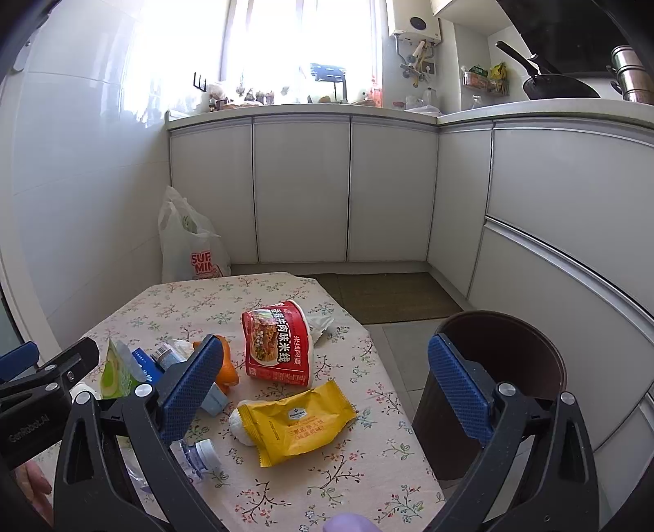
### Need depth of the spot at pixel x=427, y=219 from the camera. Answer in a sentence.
In this image, the depth of the spot at pixel x=427, y=219 is roughly 1.088 meters.

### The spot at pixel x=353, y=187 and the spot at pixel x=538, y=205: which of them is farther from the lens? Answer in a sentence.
Of the spot at pixel x=353, y=187 and the spot at pixel x=538, y=205, the more distant from the viewpoint is the spot at pixel x=353, y=187.

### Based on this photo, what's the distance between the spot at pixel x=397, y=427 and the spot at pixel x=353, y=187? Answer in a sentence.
A string stretched from the spot at pixel x=397, y=427 to the spot at pixel x=353, y=187 would measure 0.926 meters.

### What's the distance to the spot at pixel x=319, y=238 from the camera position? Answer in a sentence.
The camera is separated from the spot at pixel x=319, y=238 by 1.095 meters.

